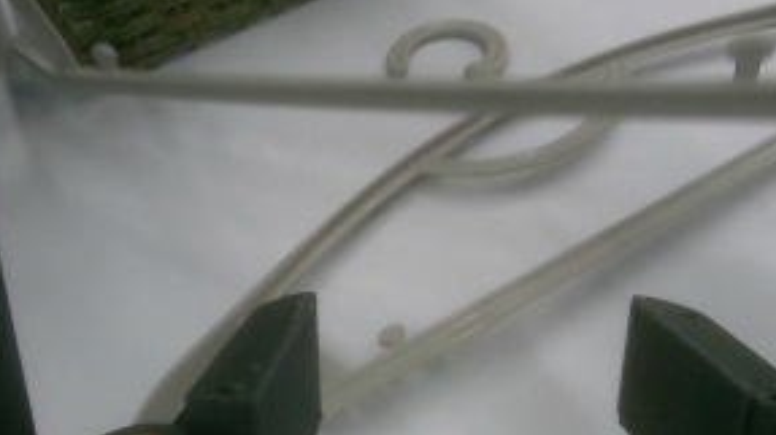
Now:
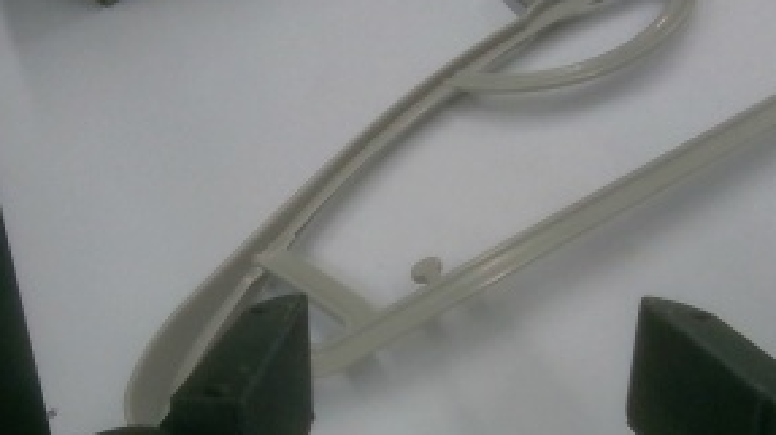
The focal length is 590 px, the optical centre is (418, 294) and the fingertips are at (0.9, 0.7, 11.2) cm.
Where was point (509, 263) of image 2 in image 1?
[483, 318]
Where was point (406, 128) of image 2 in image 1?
[379, 204]
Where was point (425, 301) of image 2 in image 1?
[395, 360]
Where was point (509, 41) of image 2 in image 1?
[466, 131]
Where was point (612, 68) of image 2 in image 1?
[558, 155]
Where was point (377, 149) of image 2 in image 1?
[350, 225]
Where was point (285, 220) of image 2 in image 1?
[275, 282]
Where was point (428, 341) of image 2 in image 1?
[394, 399]
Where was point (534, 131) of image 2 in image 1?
[488, 210]
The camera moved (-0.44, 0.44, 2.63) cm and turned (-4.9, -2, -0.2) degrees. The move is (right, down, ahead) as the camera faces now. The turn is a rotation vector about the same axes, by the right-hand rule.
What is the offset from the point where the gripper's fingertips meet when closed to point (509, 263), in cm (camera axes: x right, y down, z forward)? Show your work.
In image 1: (483, 318)
Lens distortion: small
With the camera's turn undone = (483, 318) rotated by (4.9, 2, 0.2) degrees = (504, 268)
Shift in x = 504 − 509 = -5 px, too small to triangulate
Depth ≈ 18.0 cm
Right of the camera = (x − centre x) × depth / focal length = (509 − 418) × 18.0 / 590 = 2.8 cm
Down from the camera = (y − centre y) × depth / focal length = (263 − 294) × 18.0 / 590 = -0.9 cm
From the fingertips = (right, down, depth) − fingertips = (2.8, -0.9, 18.0) − (0.9, 0.7, 11.2) = (1.9, -1.6, 6.8) cm
Between the fingers? no
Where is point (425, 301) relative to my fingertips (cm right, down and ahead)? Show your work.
In image 1: (395, 360)
Lens distortion: small
With the camera's turn undone = (395, 360) rotated by (4.9, 2, 0.2) degrees = (416, 309)
Shift in x = 416 − 425 = -9 px, too small to triangulate
Depth ≈ 17.5 cm
Right of the camera = (x − centre x) × depth / focal length = (425 − 418) × 17.5 / 590 = 0.2 cm
Down from the camera = (y − centre y) × depth / focal length = (301 − 294) × 17.5 / 590 = 0.2 cm
From the fingertips = (right, down, depth) − fingertips = (0.2, 0.2, 17.5) − (0.9, 0.7, 11.2) = (-0.7, -0.5, 6.3) cm
Between the fingers? no
